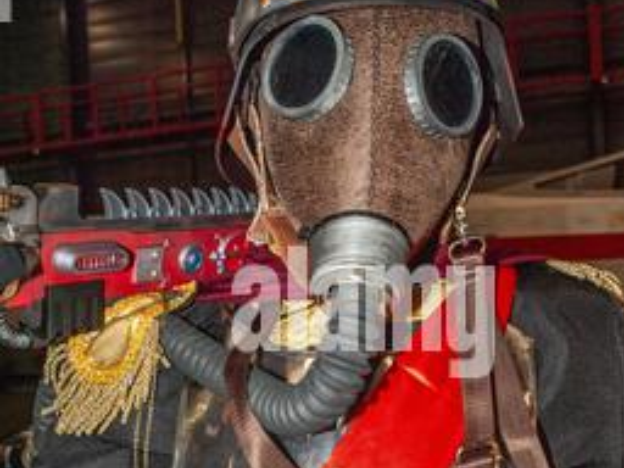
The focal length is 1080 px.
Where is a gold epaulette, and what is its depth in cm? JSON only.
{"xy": [110, 364], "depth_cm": 94.2}
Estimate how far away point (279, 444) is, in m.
0.87
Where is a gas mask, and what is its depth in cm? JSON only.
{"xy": [374, 115], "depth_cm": 86.8}
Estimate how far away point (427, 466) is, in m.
0.86
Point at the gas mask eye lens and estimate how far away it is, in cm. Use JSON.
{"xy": [308, 69], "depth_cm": 88.6}
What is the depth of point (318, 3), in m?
0.89
